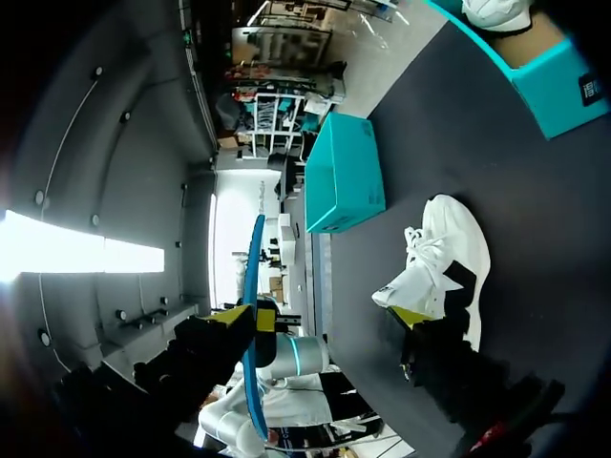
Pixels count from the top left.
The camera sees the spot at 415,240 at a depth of 11 inches.
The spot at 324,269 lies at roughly 43 inches from the camera.
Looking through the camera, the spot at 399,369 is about 16 inches away.
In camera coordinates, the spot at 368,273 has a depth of 23 inches.
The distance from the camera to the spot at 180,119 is 105 inches.
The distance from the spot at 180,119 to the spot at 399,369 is 176 inches.
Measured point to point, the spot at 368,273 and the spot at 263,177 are 180 inches apart.
